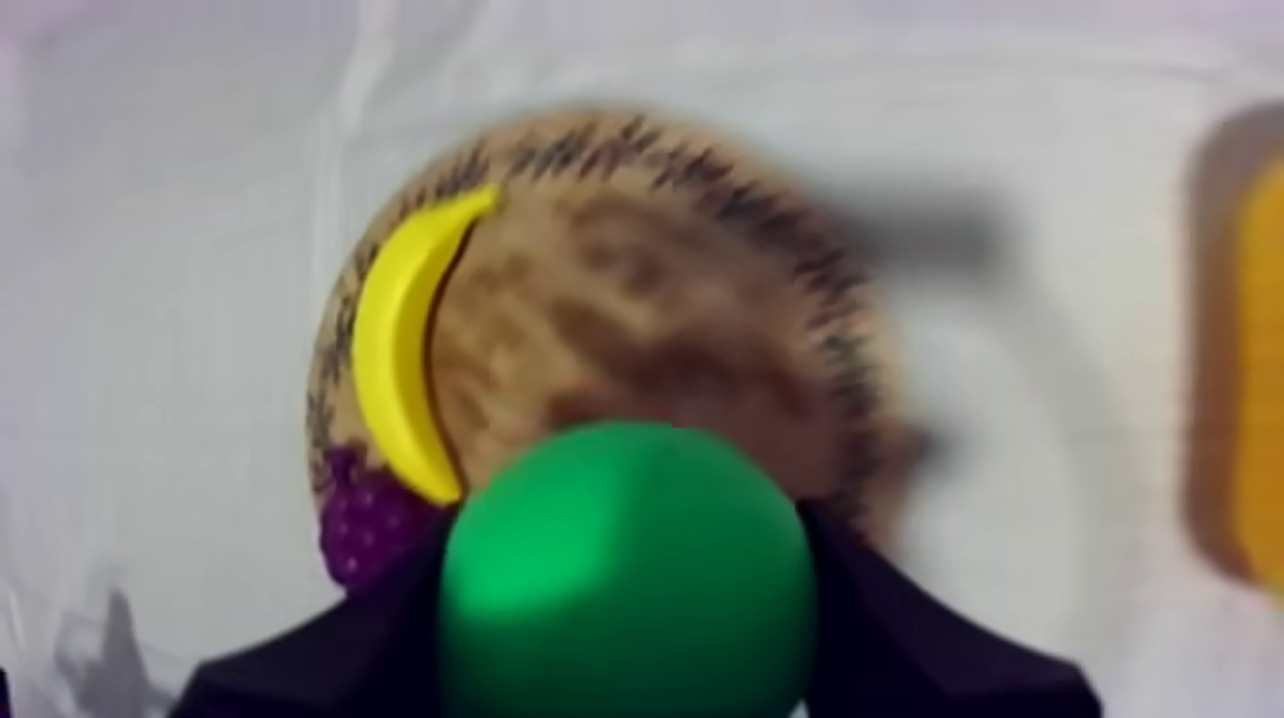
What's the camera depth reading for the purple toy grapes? Roughly 317 mm.
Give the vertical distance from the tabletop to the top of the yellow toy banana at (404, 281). Roughly 36 mm.
